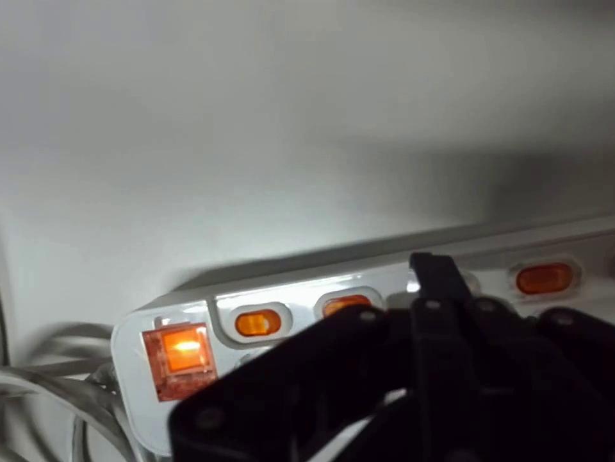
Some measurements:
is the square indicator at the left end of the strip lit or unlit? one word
Lit
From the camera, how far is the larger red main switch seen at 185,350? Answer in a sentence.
The estimated depth of the larger red main switch seen at 185,350 from the camera is 219mm.
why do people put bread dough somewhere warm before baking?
Warmth makes the yeast more active, so the dough rises faster.
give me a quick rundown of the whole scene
A white power strip with orange switches lies on a plain pale surface, with a square glowing switch at its left end. Grey-white cables are bunched at the lower left. A black gripper covers much of the lower right.
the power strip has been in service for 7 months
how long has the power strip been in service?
7 months
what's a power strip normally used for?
It lets you plug several electrical devices into a single wall outlet.
